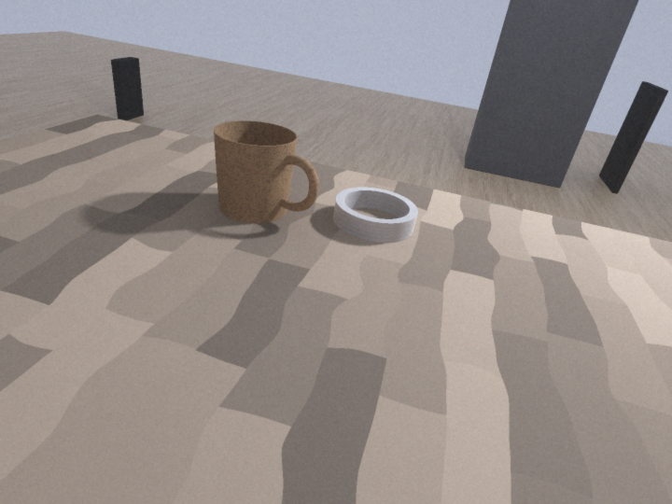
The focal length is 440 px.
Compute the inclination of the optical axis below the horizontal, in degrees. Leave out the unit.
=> 30
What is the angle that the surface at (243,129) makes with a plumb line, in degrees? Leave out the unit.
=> 3
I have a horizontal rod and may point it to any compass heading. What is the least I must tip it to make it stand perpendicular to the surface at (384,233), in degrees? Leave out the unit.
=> 0
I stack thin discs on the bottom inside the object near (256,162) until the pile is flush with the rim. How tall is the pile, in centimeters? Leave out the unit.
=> 8.2
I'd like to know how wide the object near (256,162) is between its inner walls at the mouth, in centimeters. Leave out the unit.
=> 8.4
